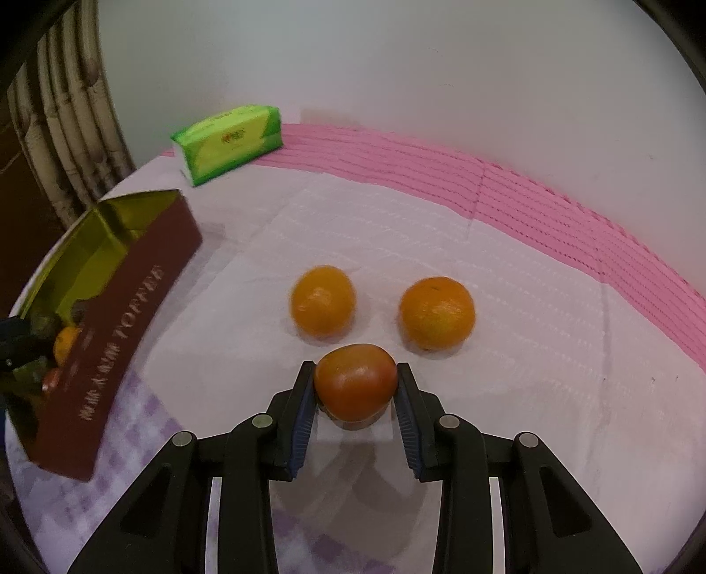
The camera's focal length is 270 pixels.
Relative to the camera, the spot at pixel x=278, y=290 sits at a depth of 17.1cm.
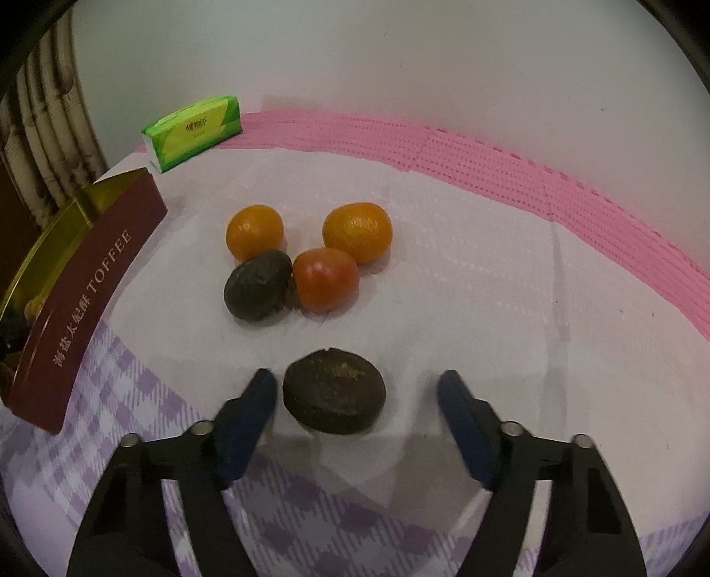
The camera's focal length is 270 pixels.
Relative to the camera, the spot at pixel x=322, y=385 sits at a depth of 9.2cm.
